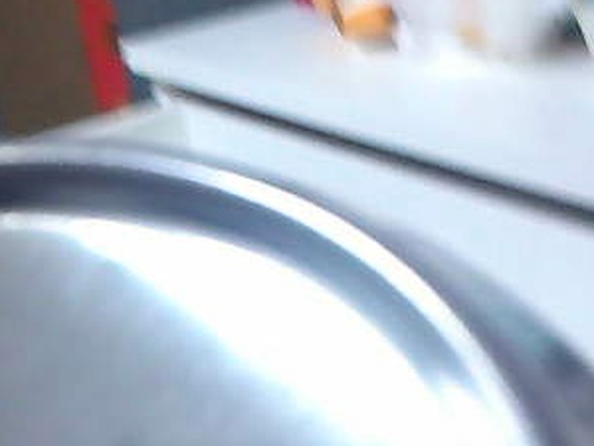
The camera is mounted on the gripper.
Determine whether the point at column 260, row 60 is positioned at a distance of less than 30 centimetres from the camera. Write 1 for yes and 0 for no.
0

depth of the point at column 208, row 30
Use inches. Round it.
Looks like 25 inches.

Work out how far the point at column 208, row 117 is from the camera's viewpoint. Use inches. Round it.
Somewhere near 22 inches.

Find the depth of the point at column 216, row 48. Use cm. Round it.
It's 58 centimetres away.

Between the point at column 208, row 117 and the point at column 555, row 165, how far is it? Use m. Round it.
About 0.26 metres, straight-line.

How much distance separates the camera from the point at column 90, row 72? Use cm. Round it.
188 centimetres or so.

